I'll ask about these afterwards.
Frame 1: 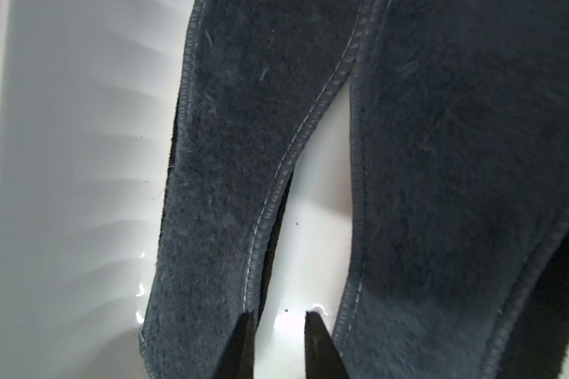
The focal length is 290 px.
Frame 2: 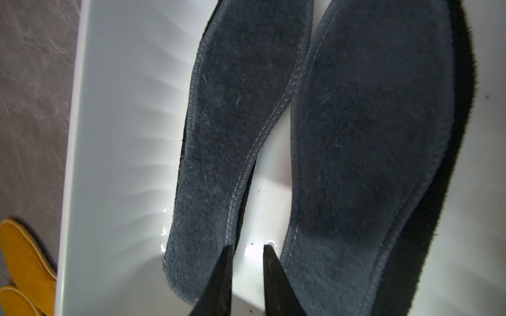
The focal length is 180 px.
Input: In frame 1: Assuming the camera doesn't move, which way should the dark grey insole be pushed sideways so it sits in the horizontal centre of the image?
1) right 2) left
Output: 2) left
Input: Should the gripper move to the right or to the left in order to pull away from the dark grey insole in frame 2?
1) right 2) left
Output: 2) left
